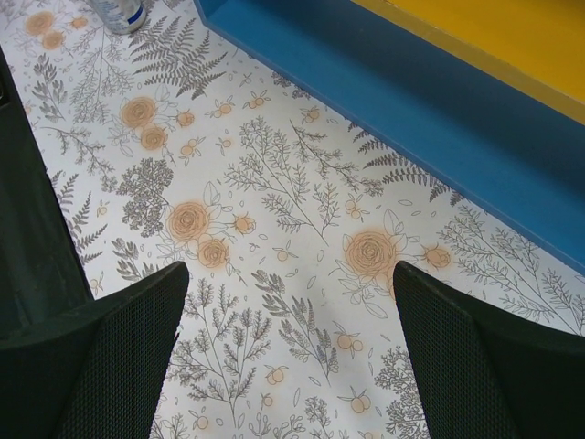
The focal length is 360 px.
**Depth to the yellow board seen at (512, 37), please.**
199 mm

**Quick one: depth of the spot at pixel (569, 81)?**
186 mm

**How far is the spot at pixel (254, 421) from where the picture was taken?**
279 mm

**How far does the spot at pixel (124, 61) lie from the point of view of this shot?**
418 mm

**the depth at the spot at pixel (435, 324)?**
104 mm

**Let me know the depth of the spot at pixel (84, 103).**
403 mm

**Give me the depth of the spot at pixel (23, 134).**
399 mm

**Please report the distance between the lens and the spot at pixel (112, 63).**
419 mm

